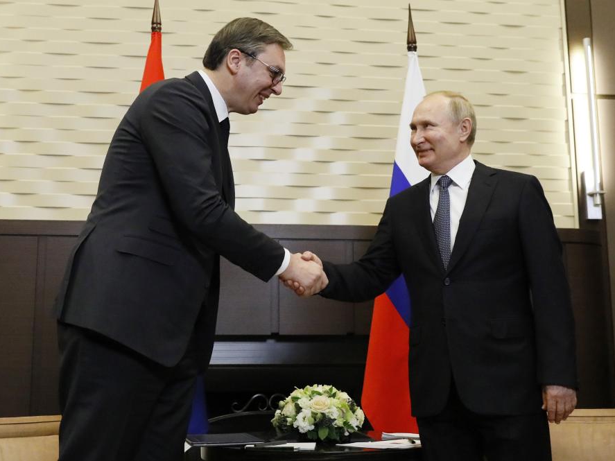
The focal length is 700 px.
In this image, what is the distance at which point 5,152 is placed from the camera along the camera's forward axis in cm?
415

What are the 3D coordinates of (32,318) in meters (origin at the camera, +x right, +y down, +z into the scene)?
(-1.47, 0.47, 3.75)

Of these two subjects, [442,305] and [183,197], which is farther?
[442,305]

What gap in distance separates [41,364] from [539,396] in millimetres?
2623

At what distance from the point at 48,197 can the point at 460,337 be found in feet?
9.28

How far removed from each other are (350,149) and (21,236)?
2.00 m

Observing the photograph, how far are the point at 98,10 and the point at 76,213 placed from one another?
4.22 ft

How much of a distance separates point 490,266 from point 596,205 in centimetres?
248

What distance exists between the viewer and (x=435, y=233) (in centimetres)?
240

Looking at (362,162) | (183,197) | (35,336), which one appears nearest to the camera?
(183,197)

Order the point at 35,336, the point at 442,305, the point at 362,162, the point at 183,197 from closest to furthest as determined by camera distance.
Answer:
the point at 183,197
the point at 442,305
the point at 35,336
the point at 362,162

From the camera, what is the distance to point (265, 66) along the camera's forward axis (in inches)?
91.2

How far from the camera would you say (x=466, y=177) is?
2500 millimetres

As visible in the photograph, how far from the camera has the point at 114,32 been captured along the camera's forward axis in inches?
171

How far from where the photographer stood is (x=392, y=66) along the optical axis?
4.52m

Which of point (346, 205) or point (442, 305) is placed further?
point (346, 205)

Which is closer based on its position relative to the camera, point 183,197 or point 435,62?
point 183,197

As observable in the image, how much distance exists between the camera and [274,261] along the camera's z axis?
2.17m

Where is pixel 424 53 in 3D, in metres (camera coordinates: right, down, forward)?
(0.77, -1.16, 4.59)

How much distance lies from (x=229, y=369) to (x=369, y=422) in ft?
2.76

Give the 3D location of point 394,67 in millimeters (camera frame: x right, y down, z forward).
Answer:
(564, -1053, 4527)

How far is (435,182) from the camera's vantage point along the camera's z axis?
256cm

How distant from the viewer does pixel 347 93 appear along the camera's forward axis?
446cm
